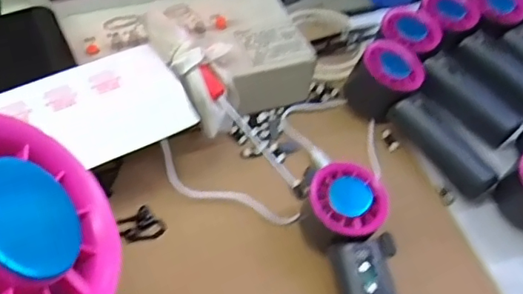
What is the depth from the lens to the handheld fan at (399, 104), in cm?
48.8
